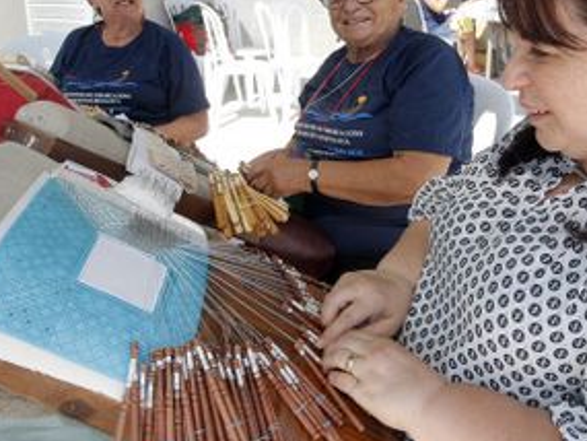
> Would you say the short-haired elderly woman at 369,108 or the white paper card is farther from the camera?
The short-haired elderly woman
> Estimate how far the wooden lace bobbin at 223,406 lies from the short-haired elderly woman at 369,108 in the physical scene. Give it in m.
0.90 m
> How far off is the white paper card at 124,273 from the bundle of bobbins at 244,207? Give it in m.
0.36 m
